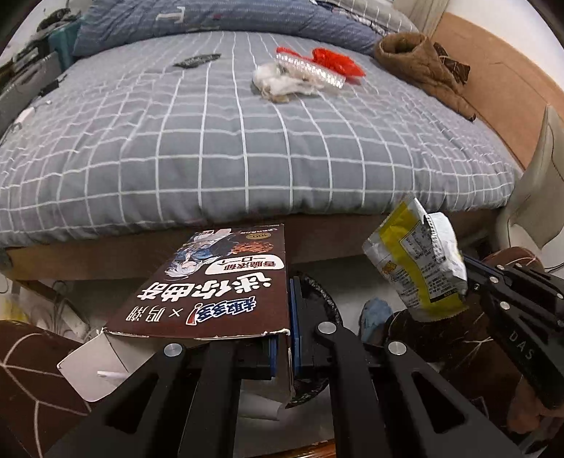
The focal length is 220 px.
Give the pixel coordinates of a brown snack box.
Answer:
[216, 285]

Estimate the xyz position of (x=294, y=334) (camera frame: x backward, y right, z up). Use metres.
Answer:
(-0.075, 0.005, -0.038)

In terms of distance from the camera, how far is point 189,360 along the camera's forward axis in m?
0.062

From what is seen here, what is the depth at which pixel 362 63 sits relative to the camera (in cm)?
66.6

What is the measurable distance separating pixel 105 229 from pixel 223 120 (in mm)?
198

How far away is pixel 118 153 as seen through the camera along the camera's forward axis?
197 millimetres

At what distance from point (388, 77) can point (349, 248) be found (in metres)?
0.665

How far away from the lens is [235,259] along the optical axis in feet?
0.440

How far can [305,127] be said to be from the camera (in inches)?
10.46

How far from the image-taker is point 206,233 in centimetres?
20.1

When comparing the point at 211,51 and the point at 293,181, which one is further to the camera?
the point at 211,51

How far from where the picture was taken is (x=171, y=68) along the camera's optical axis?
34.0cm

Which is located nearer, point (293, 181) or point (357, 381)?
point (357, 381)

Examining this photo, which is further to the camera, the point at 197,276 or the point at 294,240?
the point at 294,240

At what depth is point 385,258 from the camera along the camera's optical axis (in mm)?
197

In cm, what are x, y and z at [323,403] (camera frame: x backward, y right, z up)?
(-52.5, 12.7, -53.7)

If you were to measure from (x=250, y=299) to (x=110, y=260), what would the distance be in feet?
1.157

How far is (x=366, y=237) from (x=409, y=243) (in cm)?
26.1
